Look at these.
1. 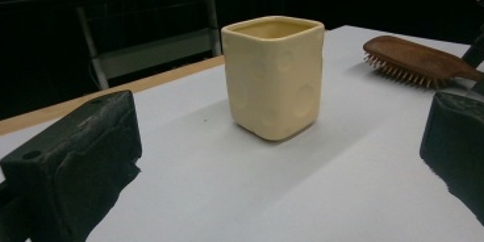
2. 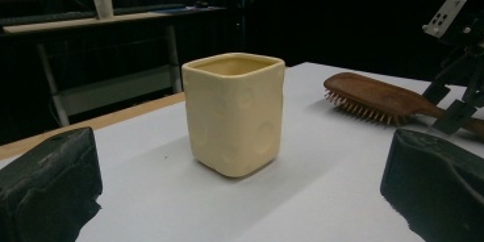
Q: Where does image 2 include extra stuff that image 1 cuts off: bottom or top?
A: Top
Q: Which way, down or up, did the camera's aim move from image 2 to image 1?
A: Down
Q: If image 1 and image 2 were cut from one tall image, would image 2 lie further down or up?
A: Up
